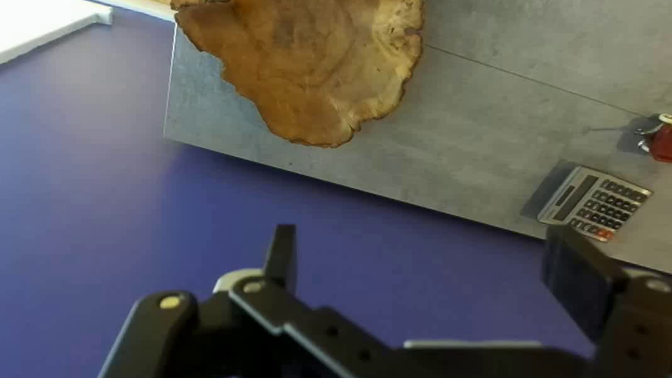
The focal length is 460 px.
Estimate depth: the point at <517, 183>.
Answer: 0.675 m or so.
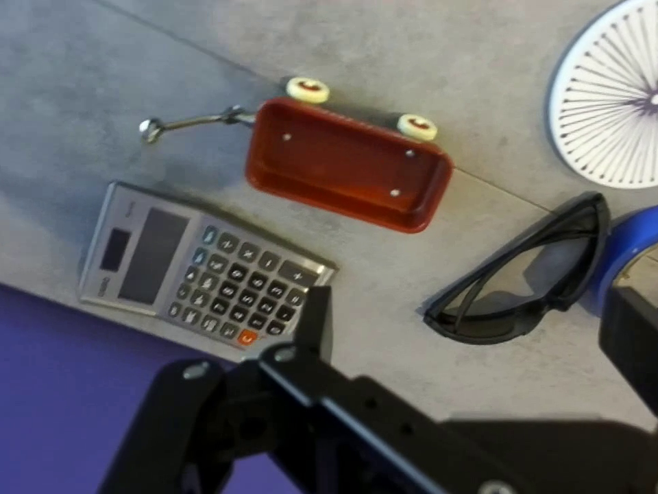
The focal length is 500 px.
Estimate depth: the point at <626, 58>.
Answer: 0.240 m or so.
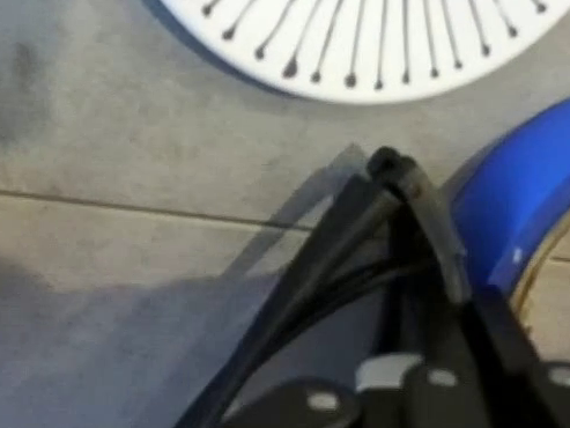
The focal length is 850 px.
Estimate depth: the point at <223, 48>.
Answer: 0.155 m or so.
